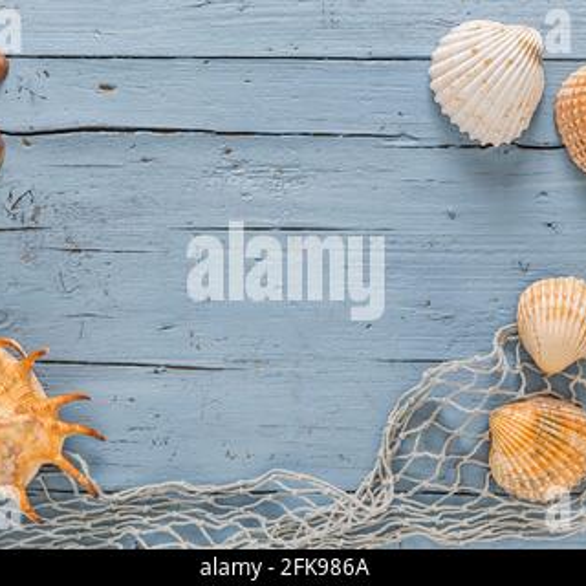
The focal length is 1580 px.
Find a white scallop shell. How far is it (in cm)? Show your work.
Pixel: (489, 79)
Edges: (484, 21), (495, 145)
Apparent size = sqrt((495 - 484)^2 + (145 - 21)^2) = 124 px
Real size: about 6.2 cm
Depth = focal length * real size / apparent size = 1580 * 6.2 / 124 = 79.0 cm
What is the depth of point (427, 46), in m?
0.81
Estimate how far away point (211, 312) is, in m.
0.81
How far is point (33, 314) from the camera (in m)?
0.82
